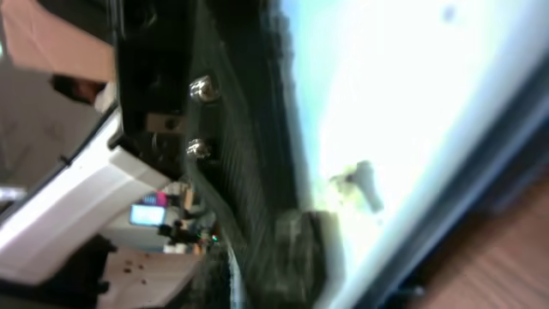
* **depth reading for the surface at [77, 68]:** 63.2 centimetres
* **camera-to-surface at [82, 185] distance:** 24.1 centimetres
* **the surface at [22, 218] camera range:** 25.1 centimetres
* **sensor-to-surface at [81, 59] distance:** 62.5 centimetres
* **the surface at [45, 123] depth (from camera):** 292.8 centimetres
* **depth at the surface at [44, 129]:** 293.3 centimetres
